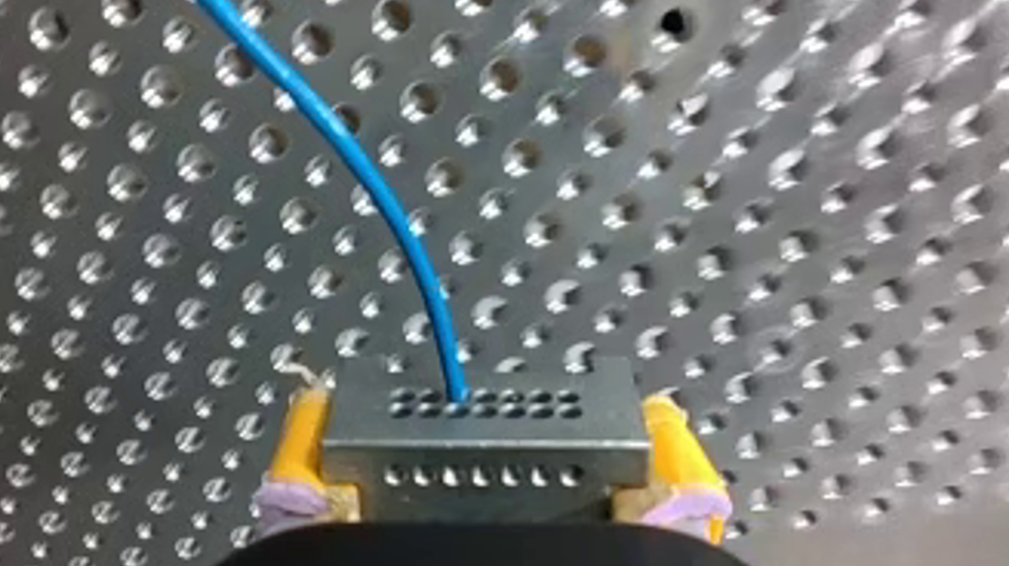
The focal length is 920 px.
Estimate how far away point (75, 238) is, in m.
0.245
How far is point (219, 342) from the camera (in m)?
0.257
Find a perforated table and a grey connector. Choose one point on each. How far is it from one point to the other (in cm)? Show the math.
Perforated table: at (819, 201), depth ≈ 22.1 cm
Grey connector: at (481, 426), depth ≈ 11.5 cm
Difference across the image ≈ 9.0 cm
Depth difference = 22.1 - 11.5 = 10.6 cm
Distance = √(difference across the image² + depth difference²) = √(9.0² + 10.6²) = 13.9 cm
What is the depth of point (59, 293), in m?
0.254
